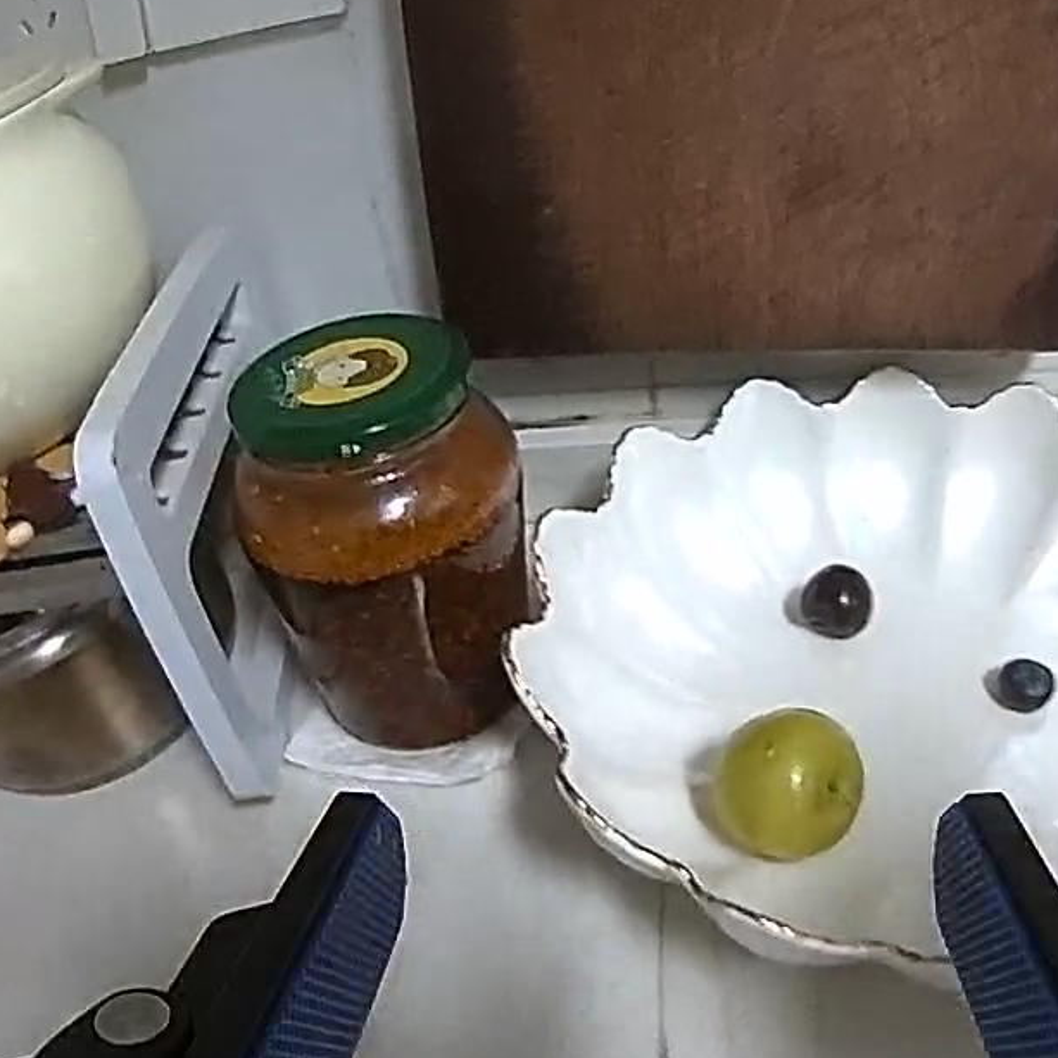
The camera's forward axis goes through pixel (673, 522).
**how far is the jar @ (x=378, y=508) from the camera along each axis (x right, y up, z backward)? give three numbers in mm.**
(-90, 10, -324)

